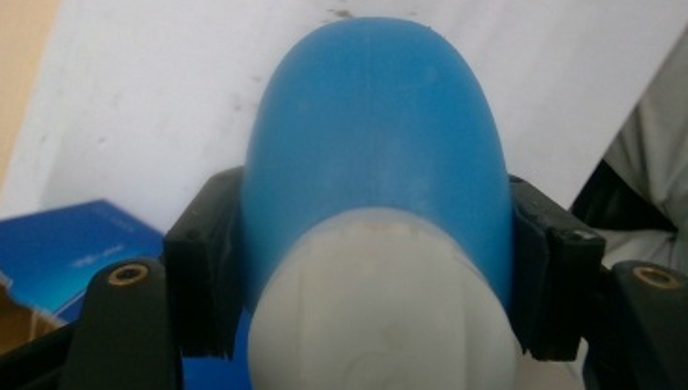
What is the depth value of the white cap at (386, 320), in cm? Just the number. 5.8
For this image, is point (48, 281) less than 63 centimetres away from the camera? yes
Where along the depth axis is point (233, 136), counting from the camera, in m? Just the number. 0.372
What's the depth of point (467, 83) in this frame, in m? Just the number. 0.089
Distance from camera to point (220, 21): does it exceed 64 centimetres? no
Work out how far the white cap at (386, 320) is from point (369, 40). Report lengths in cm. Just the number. 6.0
